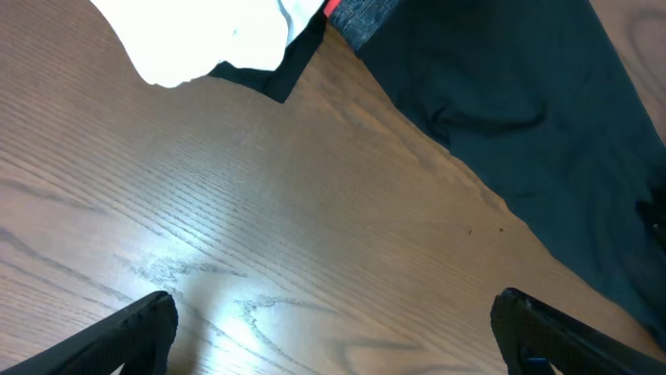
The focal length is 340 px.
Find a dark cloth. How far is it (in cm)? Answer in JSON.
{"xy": [497, 71], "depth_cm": 33.8}
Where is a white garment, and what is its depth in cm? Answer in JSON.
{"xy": [181, 35], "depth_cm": 24.9}
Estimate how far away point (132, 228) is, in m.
0.32
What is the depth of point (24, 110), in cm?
28.6
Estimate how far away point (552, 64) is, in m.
0.35
